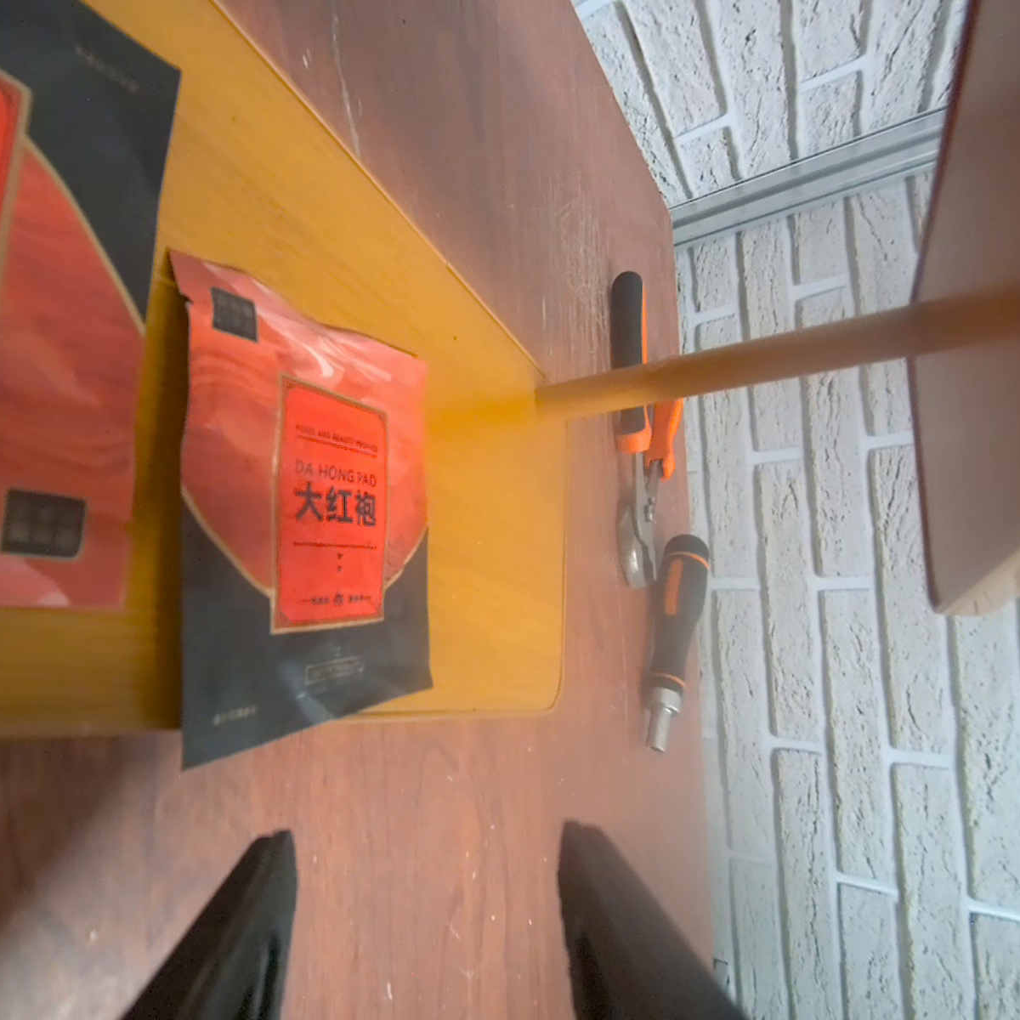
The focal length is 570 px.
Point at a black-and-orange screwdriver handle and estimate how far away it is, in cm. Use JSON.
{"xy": [686, 558], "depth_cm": 41.4}
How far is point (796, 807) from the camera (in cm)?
55.7
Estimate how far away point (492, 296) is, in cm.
23.5
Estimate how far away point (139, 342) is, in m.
0.099
